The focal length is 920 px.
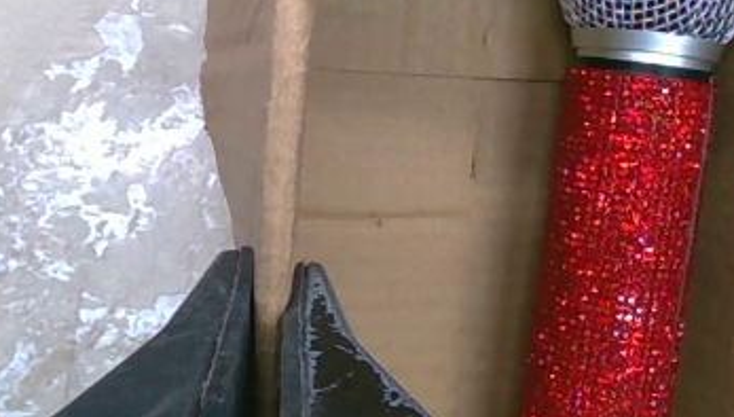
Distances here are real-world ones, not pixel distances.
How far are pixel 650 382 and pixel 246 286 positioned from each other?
15.8cm

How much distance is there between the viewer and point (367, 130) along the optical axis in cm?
25.5

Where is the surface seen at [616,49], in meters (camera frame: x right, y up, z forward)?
(0.064, 0.041, 0.236)

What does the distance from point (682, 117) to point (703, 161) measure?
0.053ft

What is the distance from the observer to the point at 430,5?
251 mm

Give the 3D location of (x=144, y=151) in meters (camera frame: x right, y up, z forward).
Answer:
(-0.077, 0.020, 0.313)

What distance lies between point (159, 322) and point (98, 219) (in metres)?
0.041

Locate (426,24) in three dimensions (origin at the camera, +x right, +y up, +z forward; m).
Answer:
(0.016, 0.052, 0.252)

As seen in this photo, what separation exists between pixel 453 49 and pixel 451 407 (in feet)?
0.333

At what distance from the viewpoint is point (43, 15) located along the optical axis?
0.309m

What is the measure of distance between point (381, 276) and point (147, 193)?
0.097 meters

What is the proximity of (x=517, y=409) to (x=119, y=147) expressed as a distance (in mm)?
156

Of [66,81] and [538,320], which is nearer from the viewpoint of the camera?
[538,320]

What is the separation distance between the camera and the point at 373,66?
25.2cm

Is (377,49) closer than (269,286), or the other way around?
(269,286)

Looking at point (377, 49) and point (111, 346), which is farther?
point (111, 346)

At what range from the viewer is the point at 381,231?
0.859 ft

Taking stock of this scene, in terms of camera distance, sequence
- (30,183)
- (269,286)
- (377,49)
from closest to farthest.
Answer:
(269,286) → (377,49) → (30,183)

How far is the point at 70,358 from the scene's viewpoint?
0.310m

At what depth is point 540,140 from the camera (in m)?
0.264

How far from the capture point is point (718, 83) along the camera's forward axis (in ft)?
0.846

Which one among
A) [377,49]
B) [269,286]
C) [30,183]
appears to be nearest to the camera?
[269,286]

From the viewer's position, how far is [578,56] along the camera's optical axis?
0.250 metres
